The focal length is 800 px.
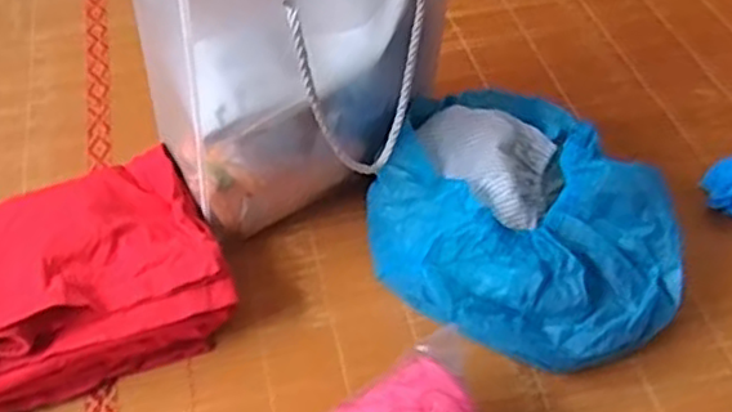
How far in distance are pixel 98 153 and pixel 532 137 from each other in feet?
1.17

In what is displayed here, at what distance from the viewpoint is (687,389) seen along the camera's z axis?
544 mm

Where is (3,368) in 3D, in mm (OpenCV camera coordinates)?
(-230, 104, 486)

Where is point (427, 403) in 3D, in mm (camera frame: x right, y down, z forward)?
(31, 104, 437)

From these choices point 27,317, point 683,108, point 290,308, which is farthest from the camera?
point 683,108

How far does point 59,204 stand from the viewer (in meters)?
0.55

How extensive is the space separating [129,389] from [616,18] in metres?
0.57

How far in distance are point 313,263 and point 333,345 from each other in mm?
73

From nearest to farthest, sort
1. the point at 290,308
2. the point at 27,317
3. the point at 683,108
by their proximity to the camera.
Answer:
the point at 27,317 < the point at 290,308 < the point at 683,108

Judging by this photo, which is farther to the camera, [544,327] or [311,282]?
[311,282]

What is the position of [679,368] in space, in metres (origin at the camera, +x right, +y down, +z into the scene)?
(0.197, 0.103, 0.552)

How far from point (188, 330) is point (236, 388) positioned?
50 mm

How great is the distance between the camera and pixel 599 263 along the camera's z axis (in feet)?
1.79

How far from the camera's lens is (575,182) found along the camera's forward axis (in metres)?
0.55

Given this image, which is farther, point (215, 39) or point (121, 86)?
point (121, 86)

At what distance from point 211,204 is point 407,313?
15.5cm

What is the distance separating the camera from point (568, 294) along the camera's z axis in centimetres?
52.6

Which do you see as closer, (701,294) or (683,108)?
(701,294)

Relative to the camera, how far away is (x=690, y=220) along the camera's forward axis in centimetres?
63.5

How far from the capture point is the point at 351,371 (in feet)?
1.74

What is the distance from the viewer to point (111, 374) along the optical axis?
524 millimetres

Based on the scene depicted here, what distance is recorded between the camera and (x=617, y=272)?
21.36 inches

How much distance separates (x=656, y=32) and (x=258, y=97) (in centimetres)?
45.9
